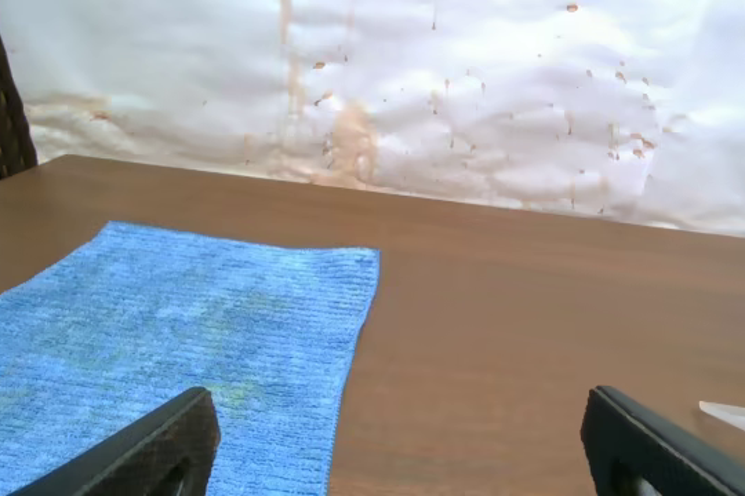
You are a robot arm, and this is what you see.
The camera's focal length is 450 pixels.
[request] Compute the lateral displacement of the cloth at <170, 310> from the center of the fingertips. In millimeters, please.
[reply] 196 mm to the left
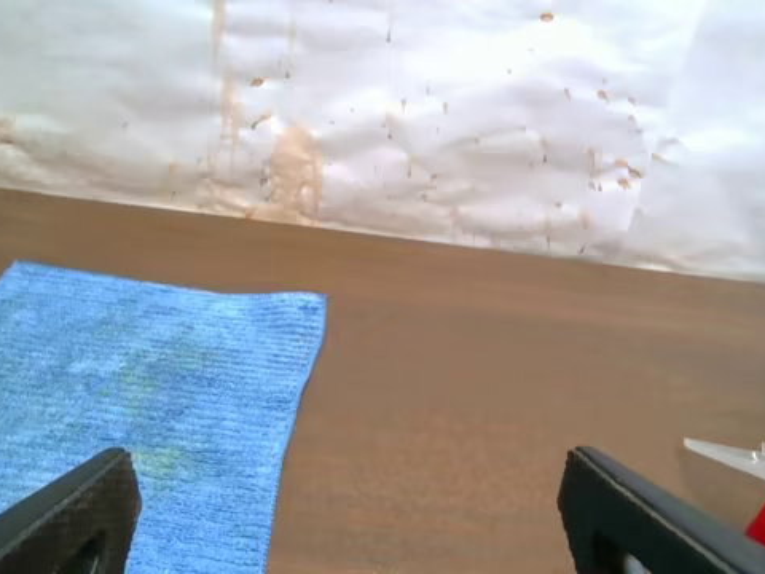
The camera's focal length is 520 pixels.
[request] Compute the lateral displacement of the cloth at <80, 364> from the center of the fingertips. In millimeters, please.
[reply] 199 mm to the left
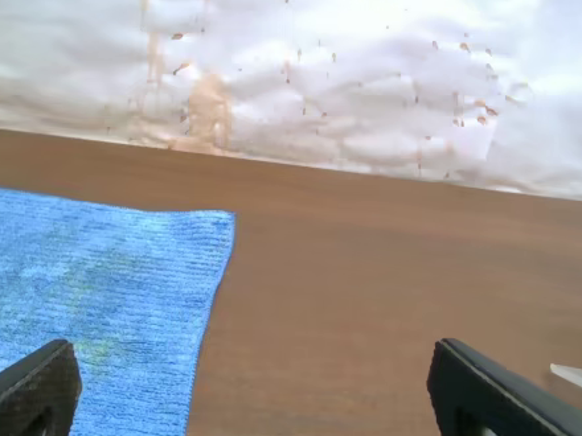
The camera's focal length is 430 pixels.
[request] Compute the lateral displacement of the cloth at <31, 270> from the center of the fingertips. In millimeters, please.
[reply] 199 mm to the left
